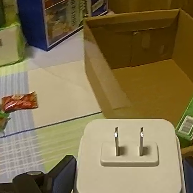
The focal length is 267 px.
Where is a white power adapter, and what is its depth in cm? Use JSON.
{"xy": [130, 169], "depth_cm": 13.3}
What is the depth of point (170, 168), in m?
0.133
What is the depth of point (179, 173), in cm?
13.1
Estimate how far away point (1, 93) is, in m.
0.501
